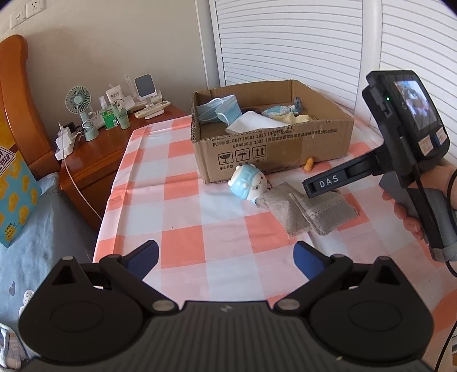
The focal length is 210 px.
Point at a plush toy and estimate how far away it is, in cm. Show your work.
Position in the image: (248, 182)
Edges: (233, 173), (264, 192)
Span in the image = √((264 − 233)² + (192 − 173)²) = 36 px
Real span ≈ 4.6 cm
Distance from the camera = focal length × real span ÷ span in the image = 210 × 4.6 ÷ 36 = 26.8 cm
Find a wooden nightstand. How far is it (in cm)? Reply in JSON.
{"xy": [94, 162], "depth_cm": 53.7}
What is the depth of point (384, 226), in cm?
22.4
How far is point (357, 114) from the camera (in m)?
0.46
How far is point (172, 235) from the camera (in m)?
0.26
